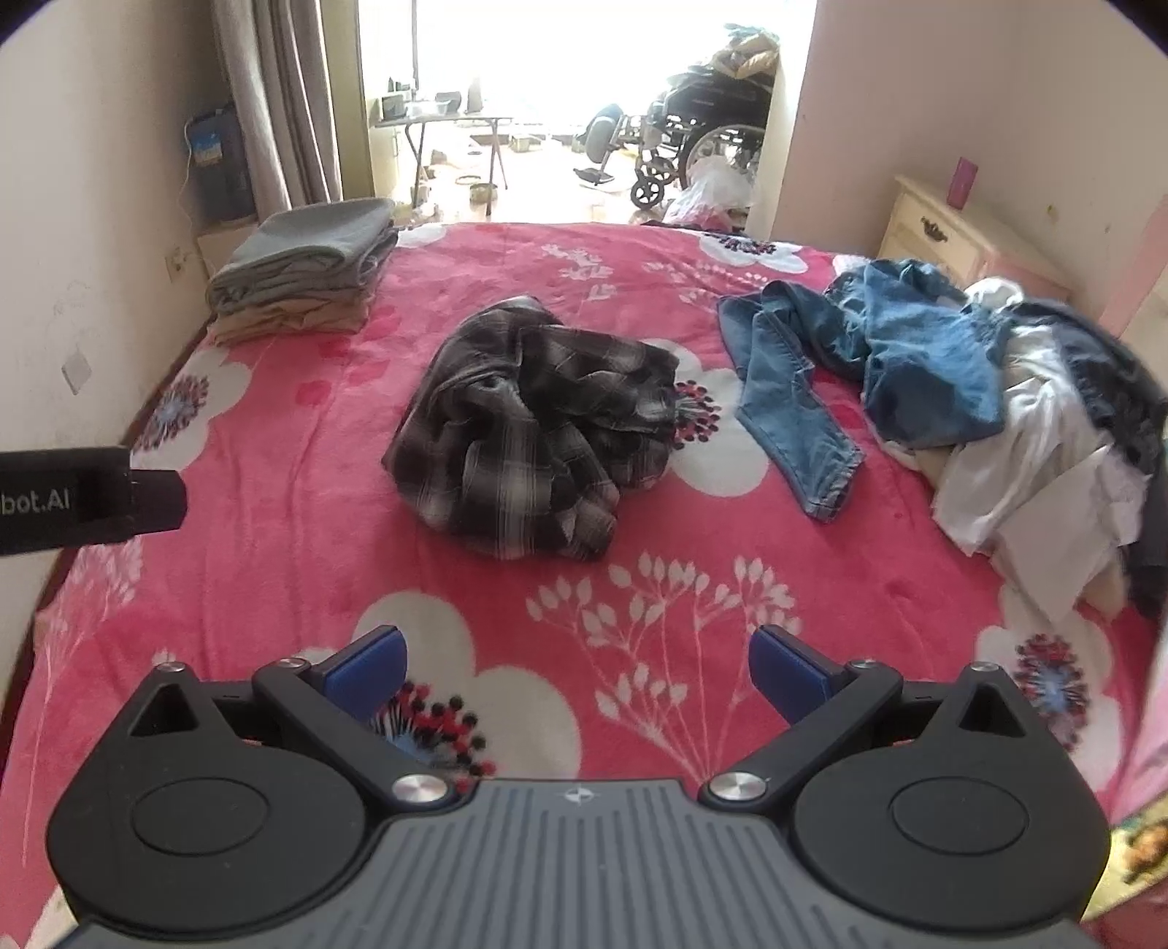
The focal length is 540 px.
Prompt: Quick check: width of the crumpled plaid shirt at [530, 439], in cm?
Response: 20.3 cm

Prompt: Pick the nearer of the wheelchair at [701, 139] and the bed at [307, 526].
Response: the bed

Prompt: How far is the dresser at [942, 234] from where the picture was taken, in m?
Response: 1.136 m

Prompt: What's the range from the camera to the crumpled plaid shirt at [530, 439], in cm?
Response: 37.0 cm

